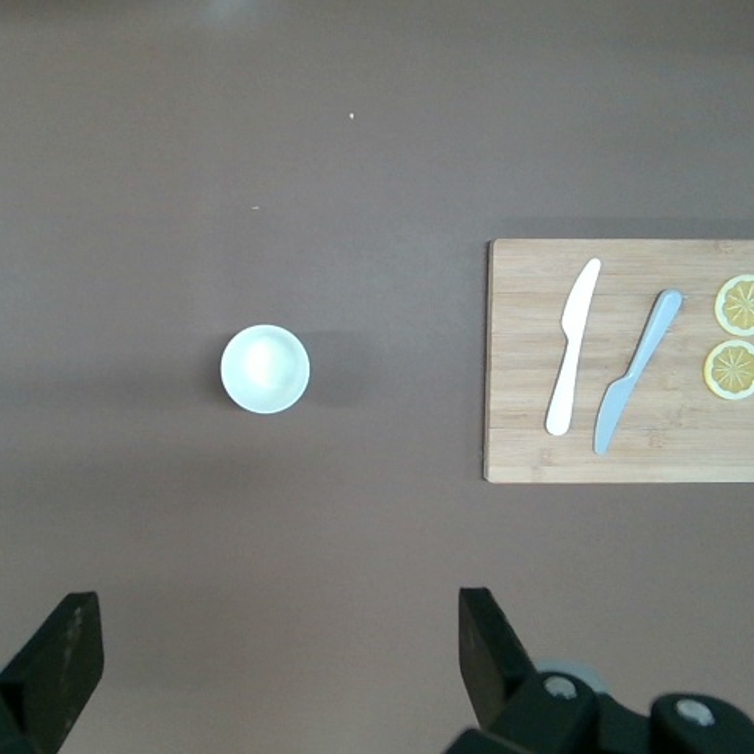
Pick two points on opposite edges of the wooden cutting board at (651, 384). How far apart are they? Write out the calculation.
True size ≈ 23.6 cm
Endpoints: (651, 241), (651, 481)
Apparent size = 481 - 241 = 240 px
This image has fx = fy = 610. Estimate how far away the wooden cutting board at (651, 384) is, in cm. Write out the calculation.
Depth = focal length · true size / apparent size = 610 · 23.6 / 240 = 60.0 cm
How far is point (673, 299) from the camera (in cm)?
58.0
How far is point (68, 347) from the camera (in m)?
0.602
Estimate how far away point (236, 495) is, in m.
0.615
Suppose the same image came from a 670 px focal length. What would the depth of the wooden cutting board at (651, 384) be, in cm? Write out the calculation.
Depth = focal length · true size / apparent size = 670 · 23.6 / 240 = 65.9 cm
